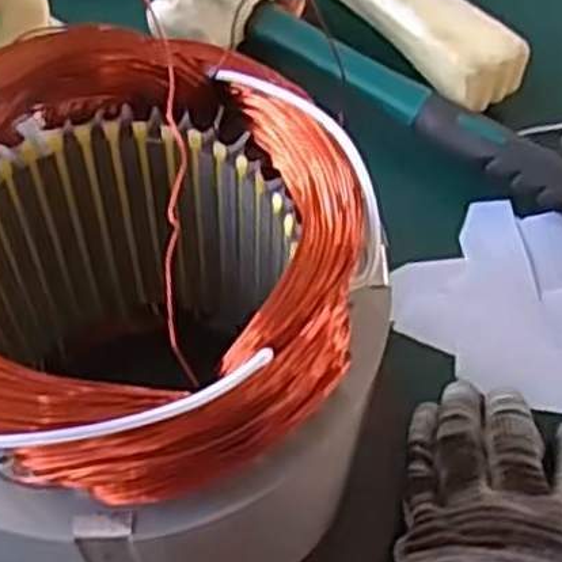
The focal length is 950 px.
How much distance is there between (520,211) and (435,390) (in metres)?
0.115

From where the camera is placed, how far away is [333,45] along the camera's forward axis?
0.489 m

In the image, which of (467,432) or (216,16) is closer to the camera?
(467,432)

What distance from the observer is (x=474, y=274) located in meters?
0.445

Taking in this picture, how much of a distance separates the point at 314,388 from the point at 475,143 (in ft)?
0.811

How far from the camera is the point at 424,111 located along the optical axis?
18.42 inches

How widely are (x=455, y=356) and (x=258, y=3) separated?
0.209 meters

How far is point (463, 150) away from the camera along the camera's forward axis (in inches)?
18.23

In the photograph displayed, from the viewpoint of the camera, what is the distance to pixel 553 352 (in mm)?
426

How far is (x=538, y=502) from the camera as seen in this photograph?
34.6 cm

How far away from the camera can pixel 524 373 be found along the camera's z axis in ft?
1.378

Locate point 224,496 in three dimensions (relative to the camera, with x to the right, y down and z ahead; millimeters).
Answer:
(-15, 56, 246)

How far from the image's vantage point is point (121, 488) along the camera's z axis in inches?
9.34

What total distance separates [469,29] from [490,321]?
14.9 centimetres

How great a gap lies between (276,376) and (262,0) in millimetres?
296

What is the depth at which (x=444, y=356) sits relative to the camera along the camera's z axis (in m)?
0.423

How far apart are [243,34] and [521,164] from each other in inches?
6.18

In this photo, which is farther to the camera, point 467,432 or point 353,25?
point 353,25

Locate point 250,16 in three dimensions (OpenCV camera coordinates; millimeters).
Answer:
(-16, -135, 490)

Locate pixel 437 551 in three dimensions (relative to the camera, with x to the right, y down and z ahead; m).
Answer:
(0.058, 0.100, 0.351)
